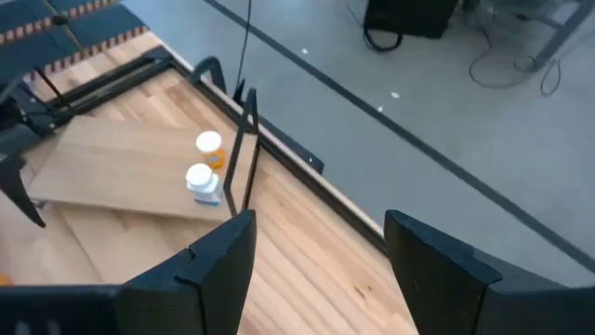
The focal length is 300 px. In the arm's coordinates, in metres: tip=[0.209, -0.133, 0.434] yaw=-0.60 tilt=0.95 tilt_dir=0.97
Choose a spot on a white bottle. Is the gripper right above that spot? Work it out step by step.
White bottle: at (201, 178)
Spot straight below the gripper: below the picture
Error right in the picture ≈ -0.160 m
Error up in the picture ≈ 0.214 m
Picture right, in the arm's axes = (cos(yaw), sin(yaw)) = (cos(-0.60), sin(-0.60)) = (0.825, -0.565)
Picture up, in the arm's axes = (-sin(yaw), cos(yaw)) = (0.565, 0.825)
Move = error right · picture right + error up · picture up = -0.160 · (0.825, -0.565) + 0.214 · (0.565, 0.825) = (-0.011, 0.267) m
Goal = tip + move = (0.209, -0.133) + (-0.011, 0.267) = (0.198, 0.134) m
Distance to move = √((-0.011)² + 0.267²) = 0.267 m
Lined up (within 0.02 m)? 0.267 ≥ 0.02, so no
